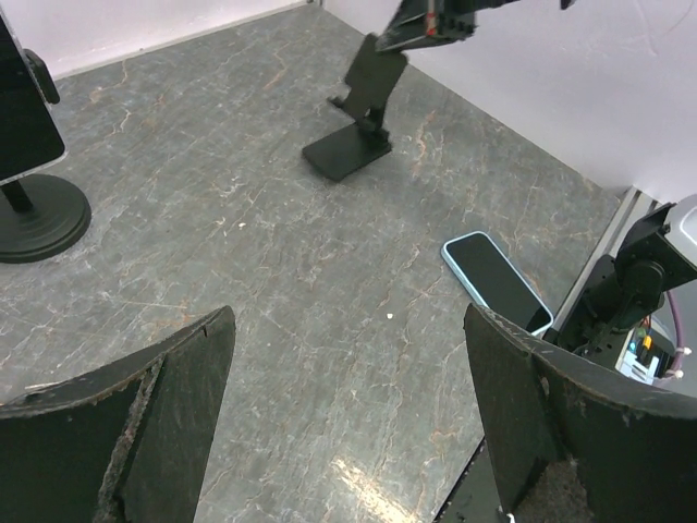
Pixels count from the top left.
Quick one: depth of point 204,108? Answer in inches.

Around 23.9 inches.

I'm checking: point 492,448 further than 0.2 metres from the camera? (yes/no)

no

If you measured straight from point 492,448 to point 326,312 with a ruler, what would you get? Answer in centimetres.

Just about 34.8 centimetres.

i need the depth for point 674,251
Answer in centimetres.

41.4 centimetres or so.

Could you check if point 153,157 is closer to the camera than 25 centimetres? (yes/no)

no

